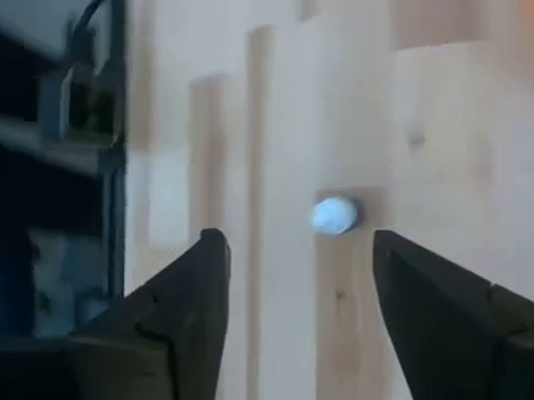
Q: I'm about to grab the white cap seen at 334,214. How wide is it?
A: around 2.1 centimetres
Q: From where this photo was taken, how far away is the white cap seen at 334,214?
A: around 20.0 centimetres
